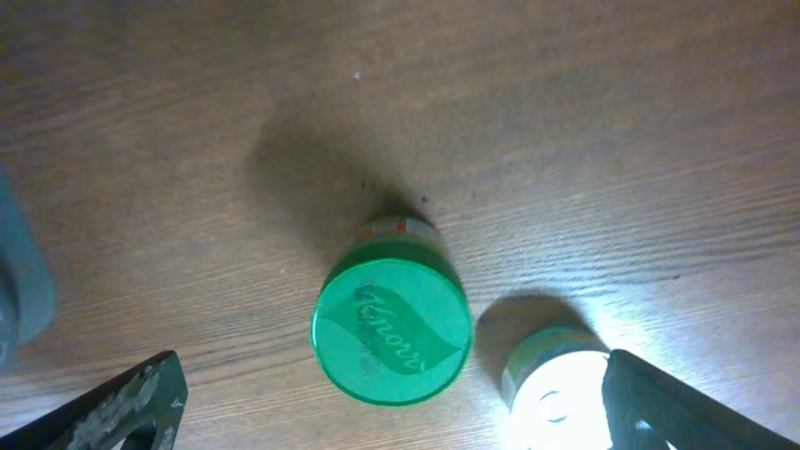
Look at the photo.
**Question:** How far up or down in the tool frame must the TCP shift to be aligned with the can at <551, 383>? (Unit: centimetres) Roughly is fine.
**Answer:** Down: 10 centimetres.

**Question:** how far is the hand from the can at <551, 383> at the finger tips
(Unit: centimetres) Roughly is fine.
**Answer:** Approx. 16 centimetres.

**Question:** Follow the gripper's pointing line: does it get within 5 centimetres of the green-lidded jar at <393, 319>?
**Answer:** Yep.

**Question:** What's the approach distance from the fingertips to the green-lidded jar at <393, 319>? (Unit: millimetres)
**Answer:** Approx. 59 millimetres.

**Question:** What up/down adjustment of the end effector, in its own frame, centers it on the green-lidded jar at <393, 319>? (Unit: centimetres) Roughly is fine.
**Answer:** Down: 3 centimetres.

